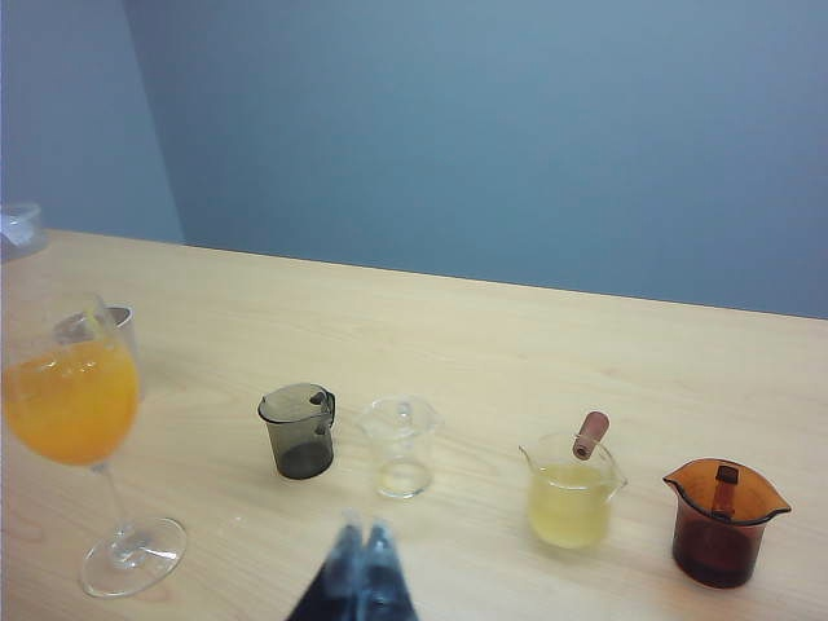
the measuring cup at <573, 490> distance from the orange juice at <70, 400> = 0.321 metres
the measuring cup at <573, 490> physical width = 0.067 metres
